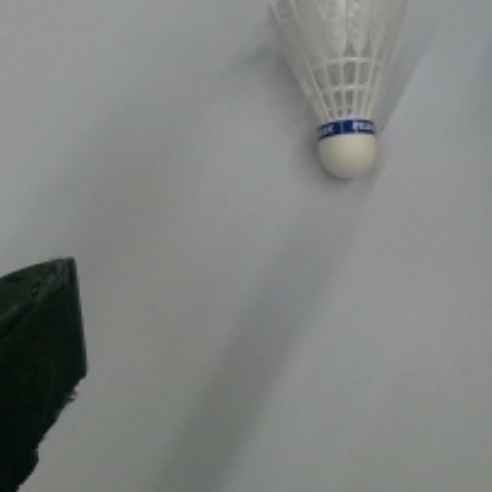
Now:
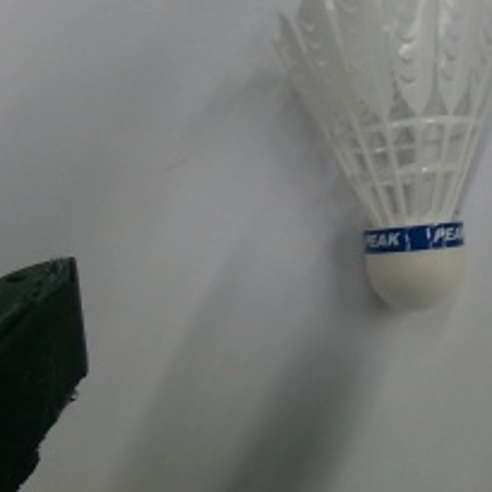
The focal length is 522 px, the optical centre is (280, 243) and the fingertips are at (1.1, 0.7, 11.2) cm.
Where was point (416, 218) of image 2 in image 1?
[343, 117]
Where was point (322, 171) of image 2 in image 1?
[298, 104]
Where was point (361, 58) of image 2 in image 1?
[308, 26]
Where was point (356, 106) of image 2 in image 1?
[307, 53]
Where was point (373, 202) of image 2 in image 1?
[320, 110]
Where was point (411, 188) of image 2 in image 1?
[340, 99]
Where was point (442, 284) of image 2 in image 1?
[362, 156]
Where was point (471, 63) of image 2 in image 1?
[368, 28]
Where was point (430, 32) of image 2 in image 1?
[344, 11]
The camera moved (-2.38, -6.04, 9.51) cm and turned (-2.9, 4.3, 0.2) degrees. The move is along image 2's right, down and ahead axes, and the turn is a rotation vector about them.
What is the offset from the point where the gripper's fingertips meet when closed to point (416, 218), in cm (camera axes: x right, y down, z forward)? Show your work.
In image 1: (343, 117)
Lens distortion: small
Corrected for the turn = (343, 117) rotated by (2.9, -4.3, -0.2) degrees = (304, 89)
Disparity in y = 89 - 218 = -129 px
Pixels from centre = 89 - 243 = -154 px
Depth = (focal length × move down - pixels from centre × move ahead) / disparity = (522 × (-6.04) - (-154) × 9.51) / (-129) = (-3152.88 - (-1464.54)) / (-129) = -1688.34 / (-129) = 13.1 cm
Right of the camera = (x - centre x) × depth / focal length = (416 - 280) × 13.1 / 522 = 3.4 cm
Down from the camera = (y - centre y) × depth / focal length = (218 - 243) × 13.1 / 522 = -0.6 cm
From the fingertips = (right, down, depth) - fingertips = (3.4, -0.6, 13.1) - (1.1, 0.7, 11.2) = (2.3, -1.3, 1.9) cm
Would the fingertips close on that exact spot? no
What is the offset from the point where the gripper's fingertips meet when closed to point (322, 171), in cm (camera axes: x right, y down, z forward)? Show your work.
In image 1: (298, 104)
Lens distortion: small
Corrected for the turn = (298, 104) rotated by (2.9, -4.3, -0.2) degrees = (258, 75)
Disparity in y = 75 - 171 = -96 px
Pixels from centre = 75 - 243 = -168 px
Depth = (focal length × move down - pixels from centre × move ahead) / disparity = (522 × (-6.04) - (-168) × 9.51) / (-96) = (-3152.88 - (-1597.68)) / (-96) = -1555.2 / (-96) = 16.2 cm
Right of the camera = (x - centre x) × depth / focal length = (322 - 280) × 16.2 / 522 = 1.3 cm
Down from the camera = (y - centre y) × depth / focal length = (171 - 243) × 16.2 / 522 = -2.2 cm
From the fingertips = (right, down, depth) - fingertips = (1.3, -2.2, 16.2) - (1.1, 0.7, 11.2) = (0.2, -2.9, 5.0) cm
Would the fingertips close on that exact spot? no
